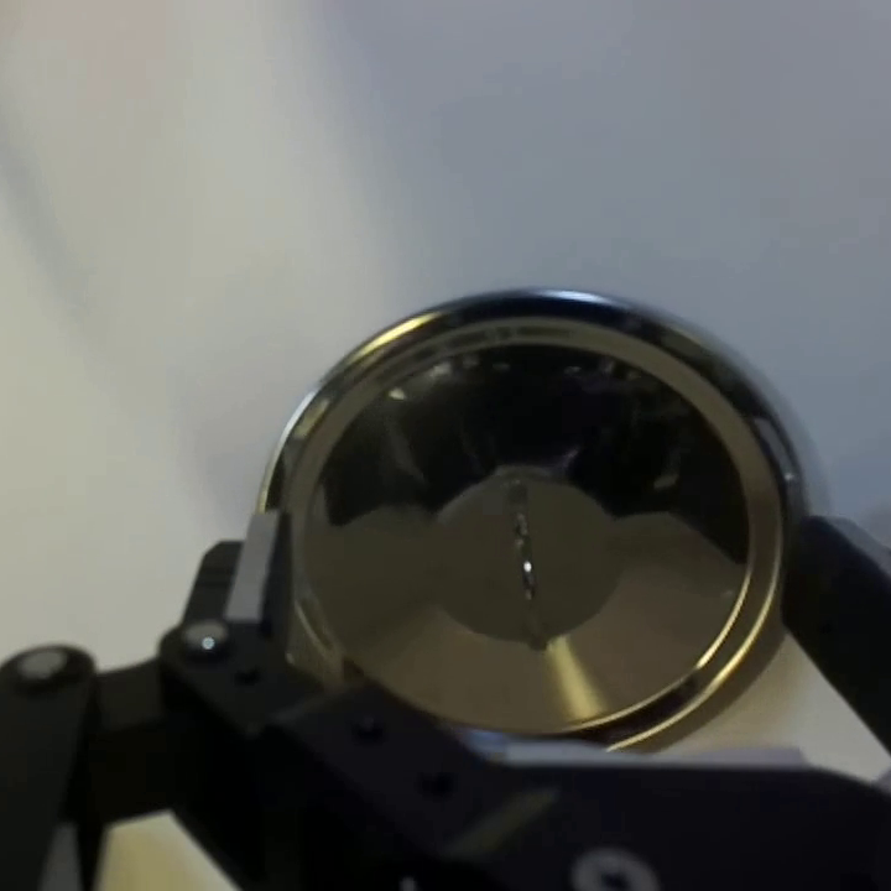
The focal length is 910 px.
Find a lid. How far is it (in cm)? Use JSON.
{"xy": [531, 478], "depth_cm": 16.6}
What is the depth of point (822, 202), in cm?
14.7
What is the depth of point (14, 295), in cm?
16.8
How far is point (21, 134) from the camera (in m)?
0.158
